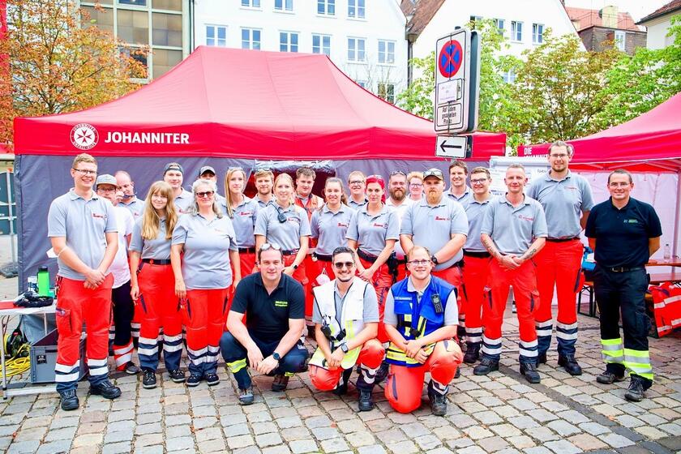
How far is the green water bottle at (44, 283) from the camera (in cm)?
490.2
